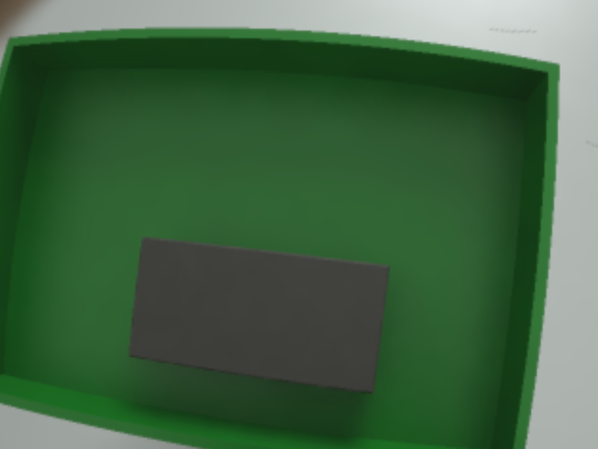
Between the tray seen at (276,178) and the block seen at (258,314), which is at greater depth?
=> The tray.
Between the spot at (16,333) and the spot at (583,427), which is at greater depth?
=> The spot at (16,333).
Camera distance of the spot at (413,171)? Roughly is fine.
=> ~6 inches.
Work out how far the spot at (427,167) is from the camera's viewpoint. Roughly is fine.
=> ~6 inches.
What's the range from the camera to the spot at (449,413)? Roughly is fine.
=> ~5 inches.
